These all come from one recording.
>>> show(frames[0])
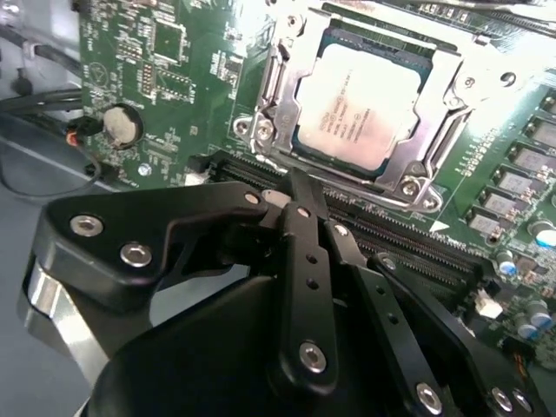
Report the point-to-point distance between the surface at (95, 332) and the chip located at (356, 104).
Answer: About 0.120 meters.
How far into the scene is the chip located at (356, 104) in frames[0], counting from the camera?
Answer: 0.139 meters.
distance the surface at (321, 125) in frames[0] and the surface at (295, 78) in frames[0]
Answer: Approximately 0.022 meters.
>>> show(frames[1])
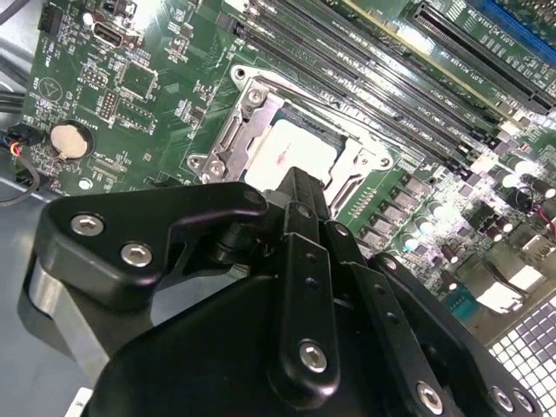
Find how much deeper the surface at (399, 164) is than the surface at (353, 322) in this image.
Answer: Approximately 0.113 meters.
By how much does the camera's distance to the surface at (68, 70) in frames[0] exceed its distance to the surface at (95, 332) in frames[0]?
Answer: That's about 0.143 meters.
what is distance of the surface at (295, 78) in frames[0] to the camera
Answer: Estimated at 0.143 meters.
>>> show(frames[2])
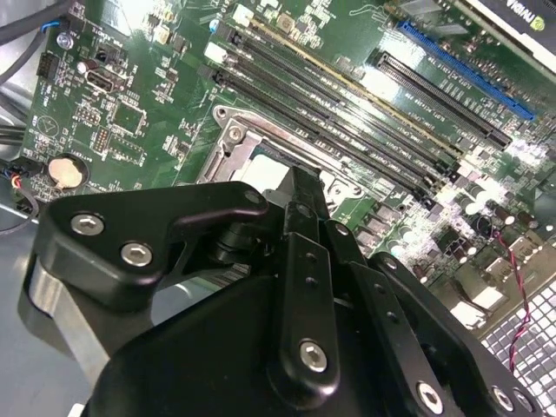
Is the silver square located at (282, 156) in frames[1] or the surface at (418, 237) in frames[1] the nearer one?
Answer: It's the silver square located at (282, 156) in frames[1].
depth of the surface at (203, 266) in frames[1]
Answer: Somewhere near 0.107 meters.
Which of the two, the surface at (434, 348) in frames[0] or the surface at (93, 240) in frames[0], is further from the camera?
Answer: That's the surface at (434, 348) in frames[0].
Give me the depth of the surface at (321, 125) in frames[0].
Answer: That's 0.148 meters.
